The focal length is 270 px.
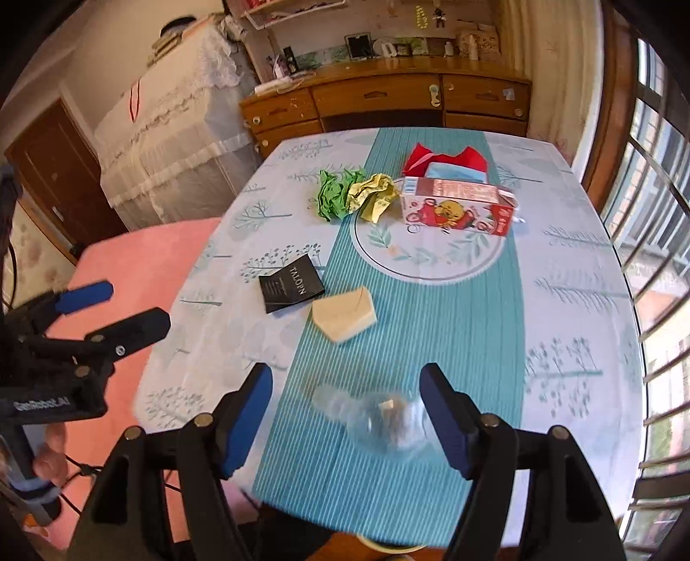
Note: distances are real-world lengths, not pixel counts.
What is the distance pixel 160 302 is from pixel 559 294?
80.6 cm

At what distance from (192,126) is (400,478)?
4.524 ft

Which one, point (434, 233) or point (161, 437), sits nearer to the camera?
point (161, 437)

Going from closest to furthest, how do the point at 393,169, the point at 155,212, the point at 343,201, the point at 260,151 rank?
the point at 343,201
the point at 393,169
the point at 260,151
the point at 155,212

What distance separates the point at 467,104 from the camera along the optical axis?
0.687 meters

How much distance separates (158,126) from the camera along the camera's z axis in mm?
915

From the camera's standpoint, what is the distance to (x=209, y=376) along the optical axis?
27.3 centimetres

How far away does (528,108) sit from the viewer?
23.40 inches

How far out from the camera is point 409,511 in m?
0.162

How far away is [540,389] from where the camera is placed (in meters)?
0.186

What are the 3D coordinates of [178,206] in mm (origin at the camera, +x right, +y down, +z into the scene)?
(-1018, -547, 1302)

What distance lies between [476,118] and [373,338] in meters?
0.960

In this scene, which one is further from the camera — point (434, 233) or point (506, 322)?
point (434, 233)

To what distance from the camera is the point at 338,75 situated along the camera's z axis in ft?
2.369

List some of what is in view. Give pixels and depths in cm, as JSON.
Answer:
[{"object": "counter", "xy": [561, 276], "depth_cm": 23.4}, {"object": "red cartoon carton", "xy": [457, 207], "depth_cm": 26.9}, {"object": "cream wedge", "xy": [345, 318], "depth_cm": 24.8}, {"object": "black packet", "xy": [291, 288], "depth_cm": 30.0}]

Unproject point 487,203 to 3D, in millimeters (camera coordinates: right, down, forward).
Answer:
(155, -103, 248)

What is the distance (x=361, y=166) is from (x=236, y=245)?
0.250m

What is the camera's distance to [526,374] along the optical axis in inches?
7.78
